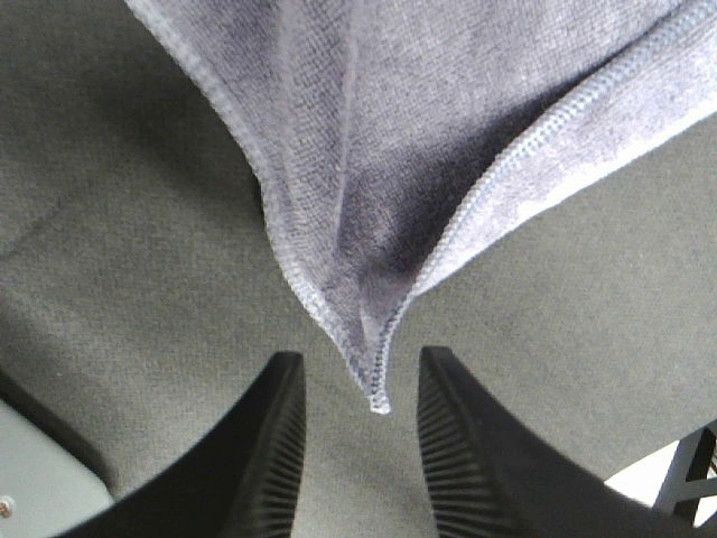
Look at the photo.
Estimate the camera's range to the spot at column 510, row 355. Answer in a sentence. The camera sees the spot at column 510, row 355 at a depth of 211 mm.
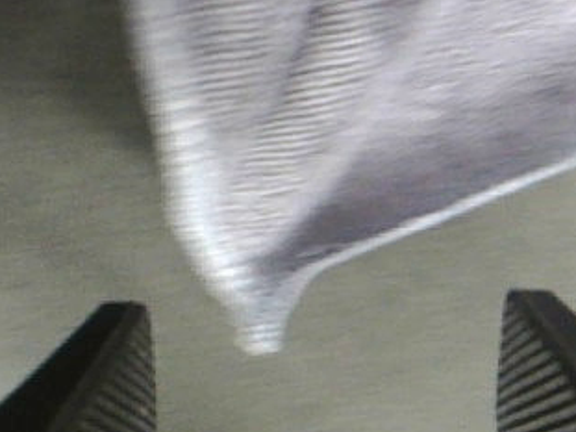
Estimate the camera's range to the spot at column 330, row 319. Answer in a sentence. The camera sees the spot at column 330, row 319 at a depth of 205 mm.
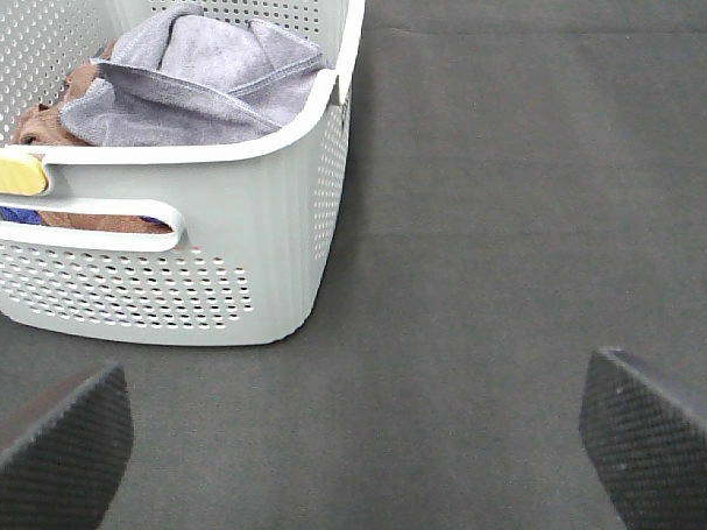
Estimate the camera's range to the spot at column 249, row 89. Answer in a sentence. The camera sees the spot at column 249, row 89 at a depth of 458 mm.
